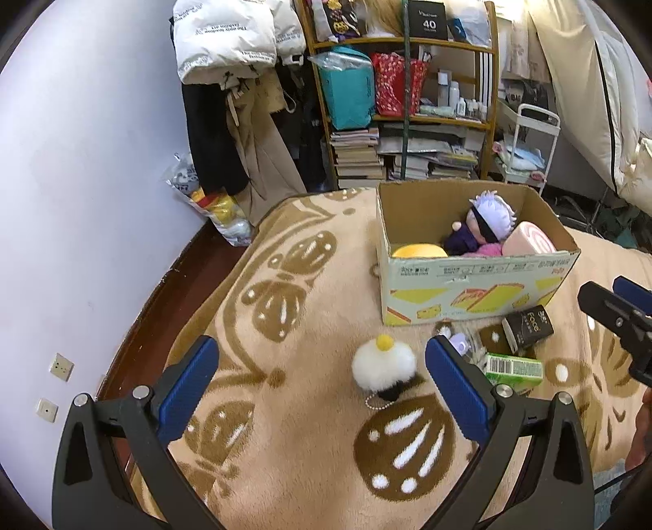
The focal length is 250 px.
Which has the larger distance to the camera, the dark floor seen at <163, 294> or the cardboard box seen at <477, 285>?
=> The dark floor sits farther back.
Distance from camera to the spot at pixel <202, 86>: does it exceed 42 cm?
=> yep
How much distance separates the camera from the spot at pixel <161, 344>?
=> That's 85.2 cm.
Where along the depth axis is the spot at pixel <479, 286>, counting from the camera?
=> Depth: 21.7 cm.
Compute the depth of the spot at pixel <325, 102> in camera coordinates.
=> 81.5 cm, roughly.
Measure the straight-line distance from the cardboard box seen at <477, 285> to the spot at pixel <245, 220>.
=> 100.5 cm
